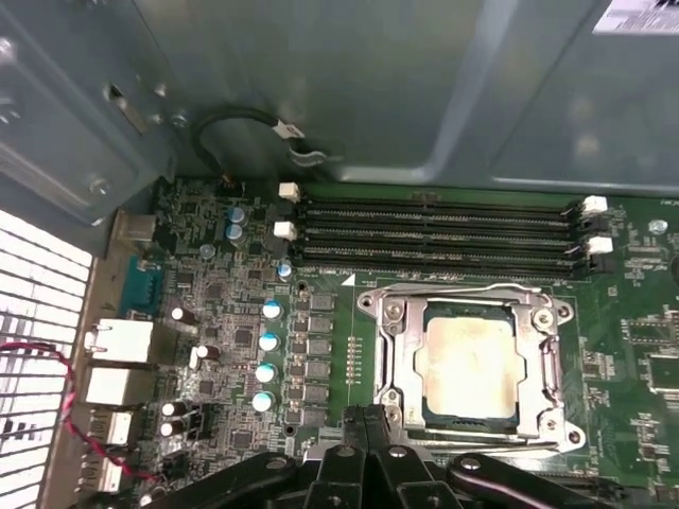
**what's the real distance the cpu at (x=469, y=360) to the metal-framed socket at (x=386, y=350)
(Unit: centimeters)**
Approx. 3.7 cm.

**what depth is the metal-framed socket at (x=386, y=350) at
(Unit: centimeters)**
Approx. 19.4 cm.

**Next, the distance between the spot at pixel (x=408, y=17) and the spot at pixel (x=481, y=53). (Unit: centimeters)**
Approx. 2.8 cm.

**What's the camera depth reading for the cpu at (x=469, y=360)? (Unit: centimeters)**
Approx. 18.7 cm.

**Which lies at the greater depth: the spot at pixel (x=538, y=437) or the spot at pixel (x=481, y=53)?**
The spot at pixel (x=538, y=437).

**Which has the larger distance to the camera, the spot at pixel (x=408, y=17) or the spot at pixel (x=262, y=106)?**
The spot at pixel (x=262, y=106).

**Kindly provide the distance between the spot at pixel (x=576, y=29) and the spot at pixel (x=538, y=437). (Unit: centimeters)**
Approx. 15.7 cm.

